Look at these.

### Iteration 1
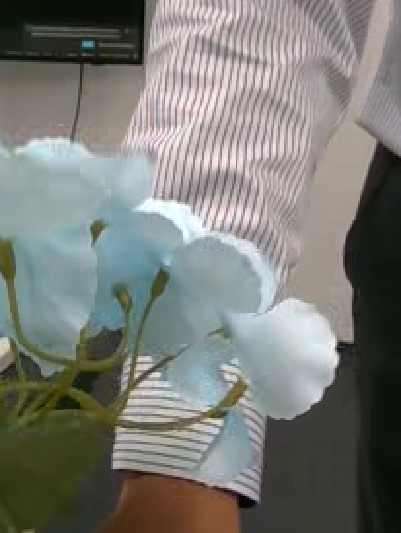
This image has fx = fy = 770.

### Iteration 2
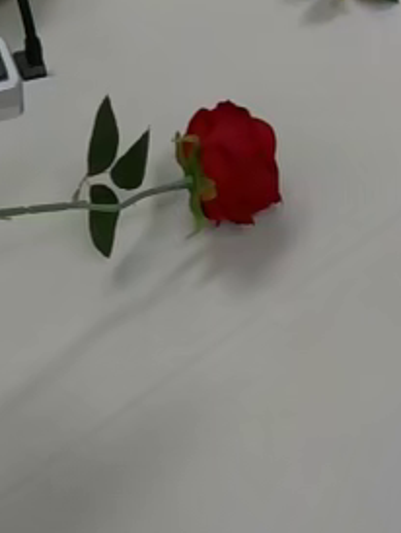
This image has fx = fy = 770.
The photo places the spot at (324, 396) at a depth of 50.8 centimeters.
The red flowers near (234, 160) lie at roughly 53.0 centimeters from the camera.
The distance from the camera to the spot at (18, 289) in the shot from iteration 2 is 59.8 centimeters.
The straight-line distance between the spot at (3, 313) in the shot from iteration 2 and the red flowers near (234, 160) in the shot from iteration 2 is 21.7 centimeters.
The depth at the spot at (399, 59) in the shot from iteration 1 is 53.4 centimeters.
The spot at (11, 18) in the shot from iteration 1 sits 160.6 centimeters from the camera.
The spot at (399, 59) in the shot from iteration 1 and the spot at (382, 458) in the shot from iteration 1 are 37.2 centimeters apart.
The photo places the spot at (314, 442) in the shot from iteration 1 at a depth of 174.8 centimeters.
